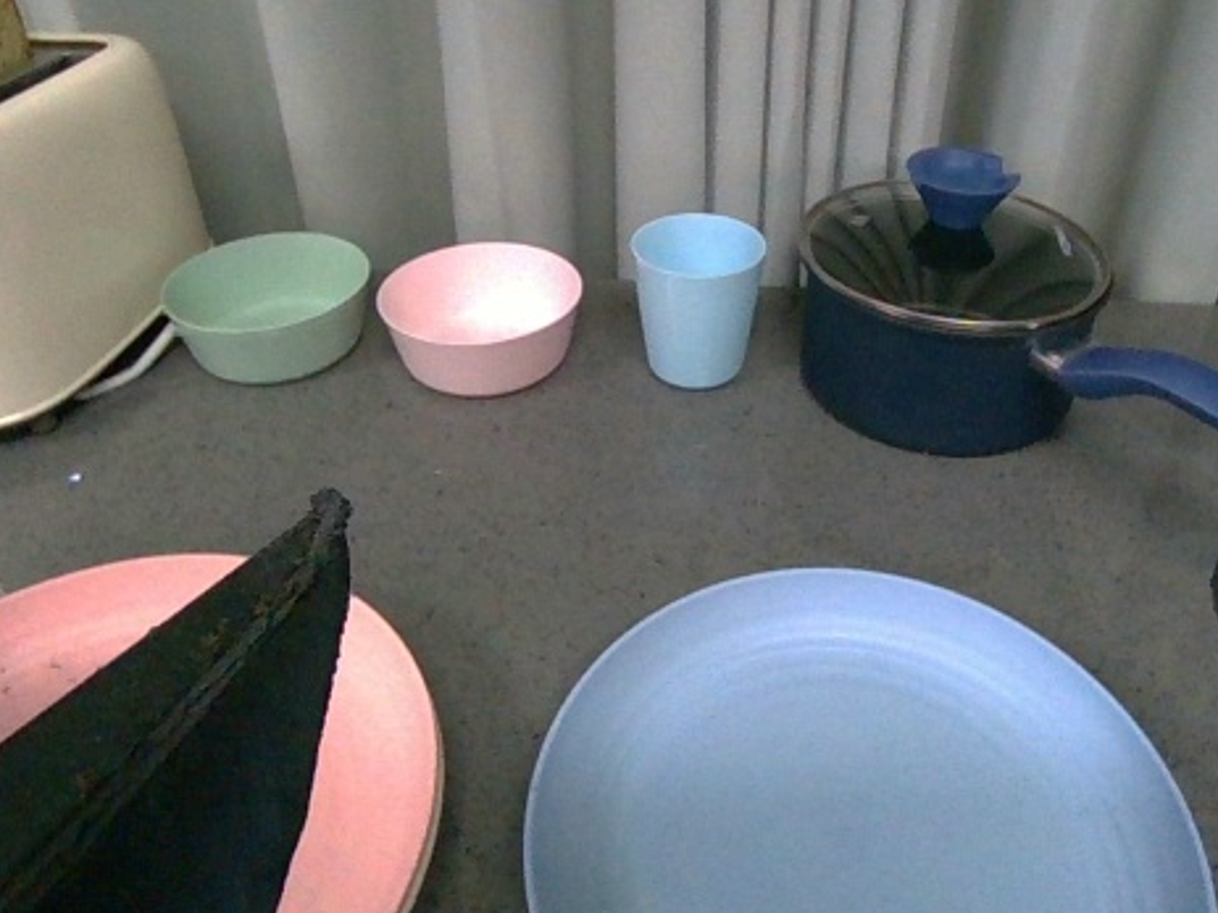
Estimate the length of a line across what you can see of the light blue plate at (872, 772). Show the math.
True size ≈ 21.7 cm
Edges: (543, 747), (1153, 747)
Size in the image = 1153 − 543 = 610 px
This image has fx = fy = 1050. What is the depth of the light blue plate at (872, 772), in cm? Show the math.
Depth = focal length × true size ÷ size in the image = 1050 × 21.7 ÷ 610 = 37.4 cm
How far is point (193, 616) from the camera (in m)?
0.081
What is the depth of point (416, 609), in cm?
45.3
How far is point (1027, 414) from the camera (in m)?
0.543
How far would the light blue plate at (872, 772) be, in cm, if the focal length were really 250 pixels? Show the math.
Depth = focal length × true size ÷ size in the image = 250 × 21.7 ÷ 610 = 8.9 cm
